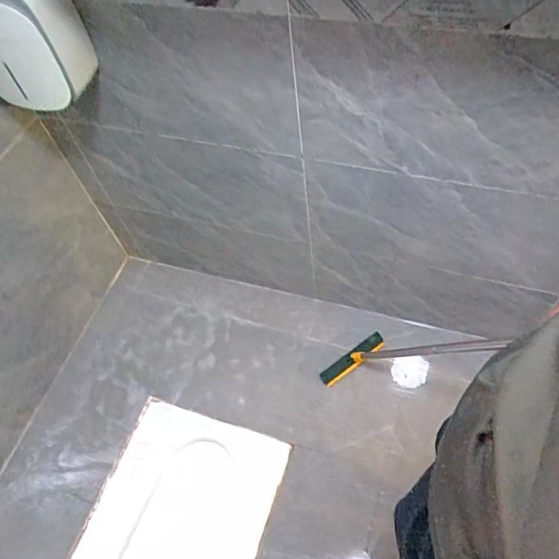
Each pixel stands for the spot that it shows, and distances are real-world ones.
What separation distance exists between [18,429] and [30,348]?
223mm

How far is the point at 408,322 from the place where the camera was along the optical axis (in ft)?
4.754

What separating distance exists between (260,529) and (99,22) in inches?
46.70

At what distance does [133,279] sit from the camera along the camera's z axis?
1679 millimetres

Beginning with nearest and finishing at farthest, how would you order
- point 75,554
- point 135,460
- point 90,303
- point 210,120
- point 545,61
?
point 545,61
point 210,120
point 75,554
point 135,460
point 90,303

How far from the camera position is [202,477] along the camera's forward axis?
1358 millimetres

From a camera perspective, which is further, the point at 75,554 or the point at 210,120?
the point at 75,554

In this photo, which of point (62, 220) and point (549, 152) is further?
point (62, 220)

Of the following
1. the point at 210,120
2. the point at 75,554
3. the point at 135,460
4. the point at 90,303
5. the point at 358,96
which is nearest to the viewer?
the point at 358,96

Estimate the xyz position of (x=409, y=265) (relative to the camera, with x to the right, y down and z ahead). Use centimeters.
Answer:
(33.5, -3.6, 124.2)

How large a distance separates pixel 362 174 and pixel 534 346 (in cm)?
74.8

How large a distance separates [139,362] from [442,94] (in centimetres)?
115.2

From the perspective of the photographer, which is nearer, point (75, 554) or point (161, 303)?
point (75, 554)

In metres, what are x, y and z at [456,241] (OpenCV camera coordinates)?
(0.411, -0.088, 1.117)

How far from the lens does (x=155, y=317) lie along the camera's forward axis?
1.603 m

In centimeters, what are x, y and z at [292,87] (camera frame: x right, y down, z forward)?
(2.6, -38.0, 95.8)

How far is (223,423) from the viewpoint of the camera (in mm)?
1376

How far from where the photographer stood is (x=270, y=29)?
2.737 ft

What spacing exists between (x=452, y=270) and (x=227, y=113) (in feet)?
2.152

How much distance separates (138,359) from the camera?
5.007 feet

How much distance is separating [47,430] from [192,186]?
80.9 centimetres

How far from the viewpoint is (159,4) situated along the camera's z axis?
0.853 metres

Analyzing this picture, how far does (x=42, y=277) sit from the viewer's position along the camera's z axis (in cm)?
143.1
